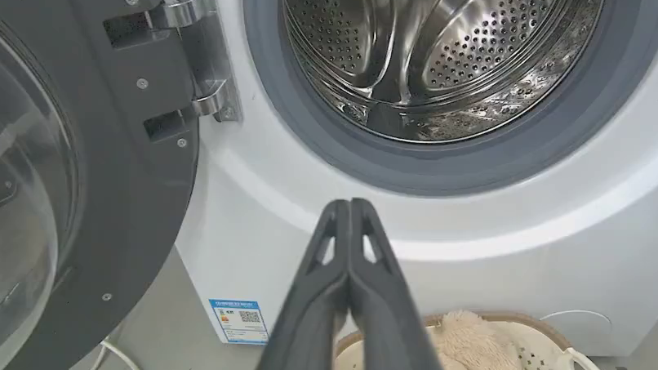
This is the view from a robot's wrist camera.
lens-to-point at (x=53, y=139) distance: 11 in
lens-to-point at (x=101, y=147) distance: 12 in
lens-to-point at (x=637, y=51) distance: 12 in
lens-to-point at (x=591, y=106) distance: 13 in
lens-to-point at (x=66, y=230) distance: 12 in
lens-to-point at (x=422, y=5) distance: 26 in
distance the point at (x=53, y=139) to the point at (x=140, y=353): 20 in
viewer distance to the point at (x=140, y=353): 26 in
